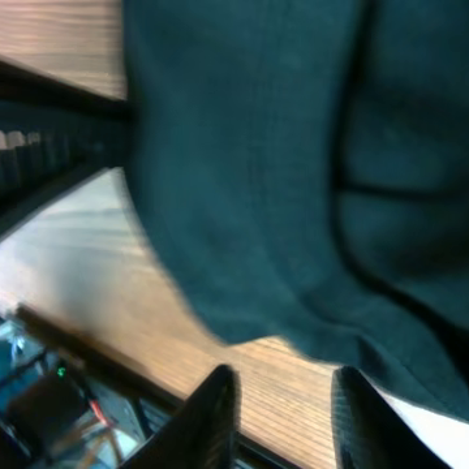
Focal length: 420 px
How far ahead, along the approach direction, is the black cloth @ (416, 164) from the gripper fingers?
Approx. 1.1 inches
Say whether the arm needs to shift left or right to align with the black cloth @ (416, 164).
Right
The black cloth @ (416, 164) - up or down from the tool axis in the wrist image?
Up
